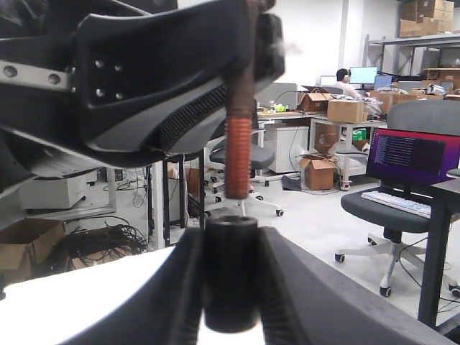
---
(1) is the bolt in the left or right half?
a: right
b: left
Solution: b
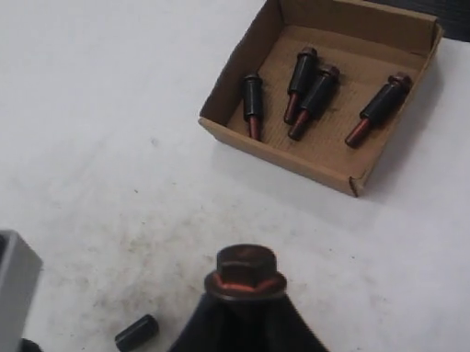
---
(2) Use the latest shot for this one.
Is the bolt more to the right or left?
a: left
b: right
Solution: b
